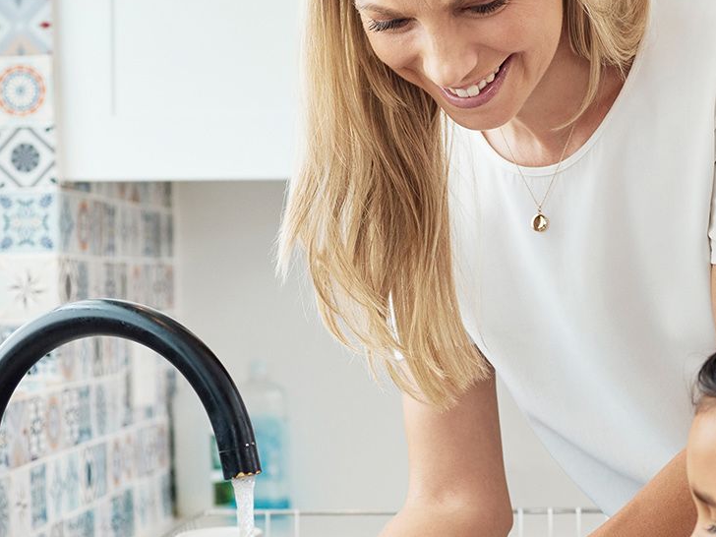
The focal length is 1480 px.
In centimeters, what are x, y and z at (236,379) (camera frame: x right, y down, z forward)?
(-21, 20, 263)

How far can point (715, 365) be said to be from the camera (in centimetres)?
90

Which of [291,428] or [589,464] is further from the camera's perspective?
[291,428]

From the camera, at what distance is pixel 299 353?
2.58m

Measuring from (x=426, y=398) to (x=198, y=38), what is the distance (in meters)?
0.89

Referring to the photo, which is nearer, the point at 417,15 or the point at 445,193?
the point at 417,15

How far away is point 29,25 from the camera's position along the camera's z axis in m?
2.00

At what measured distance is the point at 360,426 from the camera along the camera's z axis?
8.44 ft

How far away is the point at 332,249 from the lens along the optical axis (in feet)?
4.02

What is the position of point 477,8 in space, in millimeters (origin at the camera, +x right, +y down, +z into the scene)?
(83, -177, 1033)

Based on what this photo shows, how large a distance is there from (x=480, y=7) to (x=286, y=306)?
5.13ft

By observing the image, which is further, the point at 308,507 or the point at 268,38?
the point at 308,507

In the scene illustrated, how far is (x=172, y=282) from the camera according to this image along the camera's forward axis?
2551mm

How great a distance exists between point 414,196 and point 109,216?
1054 mm

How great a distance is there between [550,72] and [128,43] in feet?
3.15

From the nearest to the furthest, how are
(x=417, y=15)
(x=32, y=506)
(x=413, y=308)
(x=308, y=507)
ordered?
(x=417, y=15), (x=413, y=308), (x=32, y=506), (x=308, y=507)

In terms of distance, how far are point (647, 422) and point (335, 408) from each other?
139 cm

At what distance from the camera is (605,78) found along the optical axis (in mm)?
1182

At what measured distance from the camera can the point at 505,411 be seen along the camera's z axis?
2532 mm

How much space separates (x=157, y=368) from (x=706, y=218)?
1379 mm

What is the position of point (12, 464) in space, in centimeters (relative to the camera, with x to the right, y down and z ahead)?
(-39, 22, 170)

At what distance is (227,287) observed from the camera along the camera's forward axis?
257 cm

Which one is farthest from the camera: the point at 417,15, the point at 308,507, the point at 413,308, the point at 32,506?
the point at 308,507
